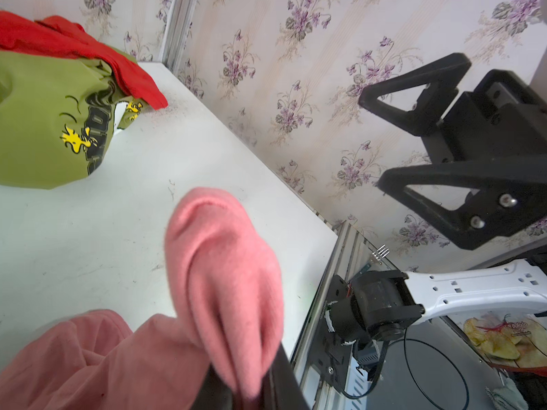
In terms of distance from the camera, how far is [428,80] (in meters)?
0.21

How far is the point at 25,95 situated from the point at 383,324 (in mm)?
531

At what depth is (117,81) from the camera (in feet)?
1.30

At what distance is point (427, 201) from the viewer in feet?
0.55

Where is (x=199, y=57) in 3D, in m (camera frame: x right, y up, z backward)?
(-0.234, 0.429, -0.690)

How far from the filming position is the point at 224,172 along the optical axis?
532 mm

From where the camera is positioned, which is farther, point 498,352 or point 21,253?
point 498,352

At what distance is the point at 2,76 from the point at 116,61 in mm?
201

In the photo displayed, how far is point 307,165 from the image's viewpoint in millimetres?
700

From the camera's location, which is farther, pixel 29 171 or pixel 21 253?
pixel 29 171

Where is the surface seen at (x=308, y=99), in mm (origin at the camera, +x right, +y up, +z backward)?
(90, 263, -625)

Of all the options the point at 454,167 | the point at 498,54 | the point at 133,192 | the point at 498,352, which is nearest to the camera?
the point at 454,167

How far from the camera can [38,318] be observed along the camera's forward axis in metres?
0.22

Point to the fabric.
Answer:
(227, 265)

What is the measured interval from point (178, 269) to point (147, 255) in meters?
0.31

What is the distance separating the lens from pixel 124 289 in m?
0.28

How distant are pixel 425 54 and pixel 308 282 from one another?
501 millimetres

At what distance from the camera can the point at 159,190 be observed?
0.40 metres
